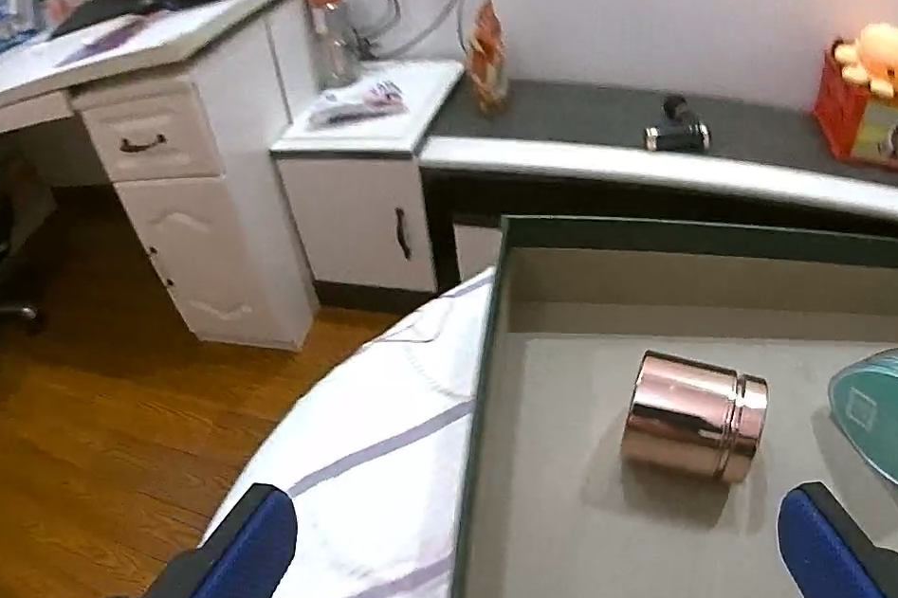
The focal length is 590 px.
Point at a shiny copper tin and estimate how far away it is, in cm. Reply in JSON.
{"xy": [694, 419], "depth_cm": 21.4}
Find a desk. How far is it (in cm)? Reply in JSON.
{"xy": [101, 57], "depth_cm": 71.9}
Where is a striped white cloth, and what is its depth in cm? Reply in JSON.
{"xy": [357, 531], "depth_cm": 22.7}
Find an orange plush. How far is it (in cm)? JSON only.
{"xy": [888, 60], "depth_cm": 87.5}
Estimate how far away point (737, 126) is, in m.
1.10
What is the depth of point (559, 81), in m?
1.23
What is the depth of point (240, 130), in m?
0.91
